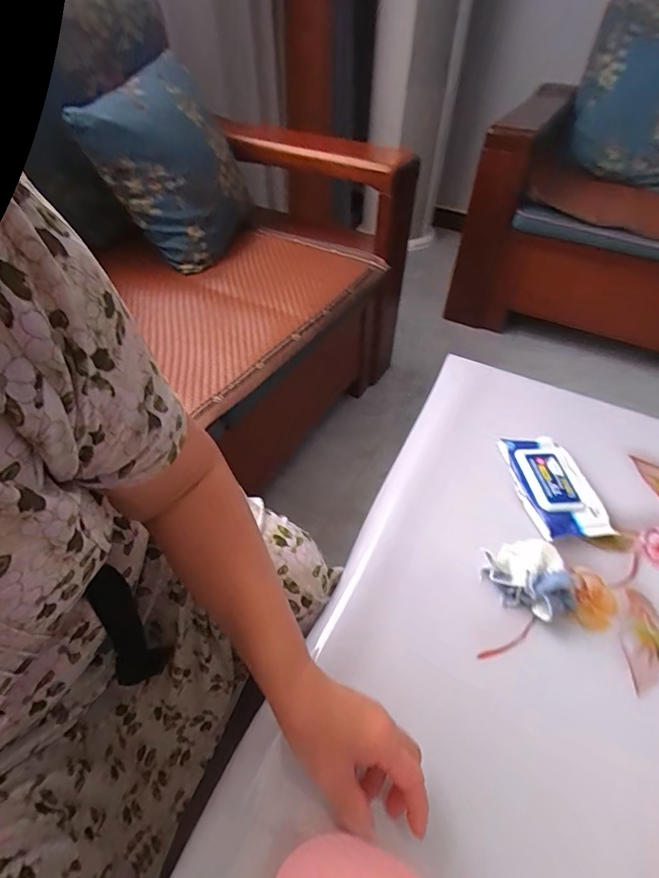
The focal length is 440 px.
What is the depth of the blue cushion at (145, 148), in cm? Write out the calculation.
Endpoints: (118, 86), (217, 261)
True span ≈ 44.8 cm
Span in the image = √((217 − 118)² + (261 − 86)²) = 201 px
Distance = focal length × true span / span in the image = 440 × 44.8 / 201 = 98.1 cm
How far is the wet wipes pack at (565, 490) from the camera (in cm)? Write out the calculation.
Endpoints: (499, 440), (617, 534)
True span ≈ 19.4 cm
Span in the image = √((617 − 499)² + (534 − 440)²) = 151 px
Distance = focal length × true span / span in the image = 440 × 19.4 / 151 = 56.5 cm
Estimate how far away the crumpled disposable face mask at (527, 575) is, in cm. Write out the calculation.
Endpoints: (481, 577), (571, 577)
True span ≈ 9.6 cm
Span in the image = 571 − 481 = 90 px
Distance = focal length × true span / span in the image = 440 × 9.6 / 90 = 46.9 cm
